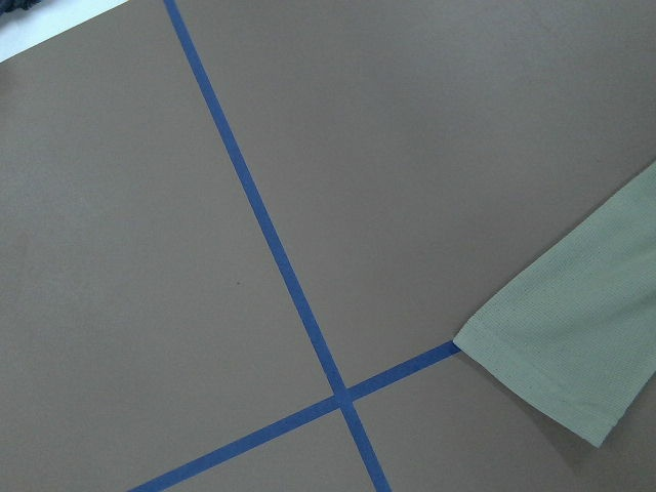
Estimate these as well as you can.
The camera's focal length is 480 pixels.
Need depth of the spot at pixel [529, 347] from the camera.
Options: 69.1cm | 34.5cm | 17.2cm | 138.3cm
34.5cm
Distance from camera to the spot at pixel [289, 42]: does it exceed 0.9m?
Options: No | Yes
No
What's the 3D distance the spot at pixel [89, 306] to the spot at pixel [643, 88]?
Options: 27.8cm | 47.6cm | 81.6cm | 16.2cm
47.6cm
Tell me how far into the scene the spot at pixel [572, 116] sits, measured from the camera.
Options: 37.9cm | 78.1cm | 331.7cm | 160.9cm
37.9cm
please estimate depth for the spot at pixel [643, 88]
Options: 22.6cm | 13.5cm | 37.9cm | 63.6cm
37.9cm
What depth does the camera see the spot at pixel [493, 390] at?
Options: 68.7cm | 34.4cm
34.4cm
